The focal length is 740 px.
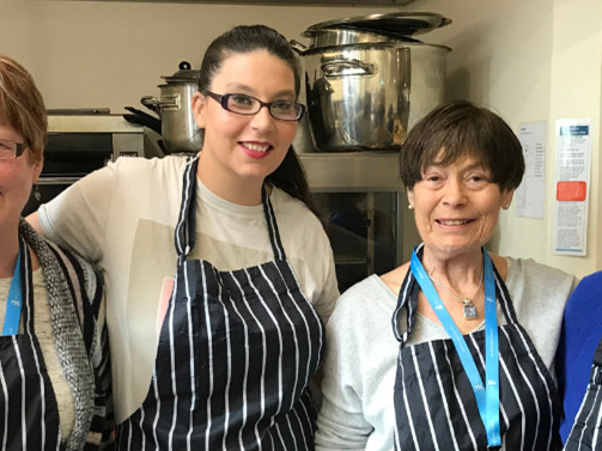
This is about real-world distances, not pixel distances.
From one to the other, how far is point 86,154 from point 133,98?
685 millimetres

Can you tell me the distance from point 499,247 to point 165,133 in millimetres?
1012

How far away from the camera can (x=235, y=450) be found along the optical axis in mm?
1343

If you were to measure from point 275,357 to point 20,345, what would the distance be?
44 centimetres

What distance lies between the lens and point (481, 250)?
1441 millimetres

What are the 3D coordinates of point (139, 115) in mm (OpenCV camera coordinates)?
(-478, -326, 2234)

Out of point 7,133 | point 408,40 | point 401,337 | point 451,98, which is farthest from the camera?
point 451,98

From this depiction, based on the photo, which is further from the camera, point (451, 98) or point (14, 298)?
point (451, 98)

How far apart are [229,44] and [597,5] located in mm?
874

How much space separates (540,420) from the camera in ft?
4.29

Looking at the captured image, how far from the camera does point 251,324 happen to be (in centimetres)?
136

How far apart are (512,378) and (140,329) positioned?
2.21ft

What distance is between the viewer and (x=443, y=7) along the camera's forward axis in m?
2.51

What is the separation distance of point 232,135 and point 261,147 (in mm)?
56

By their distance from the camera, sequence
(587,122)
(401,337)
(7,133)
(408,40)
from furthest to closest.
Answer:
1. (408,40)
2. (587,122)
3. (401,337)
4. (7,133)

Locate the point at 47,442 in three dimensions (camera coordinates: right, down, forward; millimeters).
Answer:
(-388, 332, 1153)

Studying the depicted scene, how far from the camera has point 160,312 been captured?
136 cm

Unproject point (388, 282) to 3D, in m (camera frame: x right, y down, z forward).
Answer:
(0.17, 0.11, 1.43)

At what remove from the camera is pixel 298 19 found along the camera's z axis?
2.89 metres

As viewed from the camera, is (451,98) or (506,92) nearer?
(506,92)

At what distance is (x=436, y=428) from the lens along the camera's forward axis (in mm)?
1272

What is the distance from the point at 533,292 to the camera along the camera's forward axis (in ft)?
4.62

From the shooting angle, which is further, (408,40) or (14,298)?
(408,40)
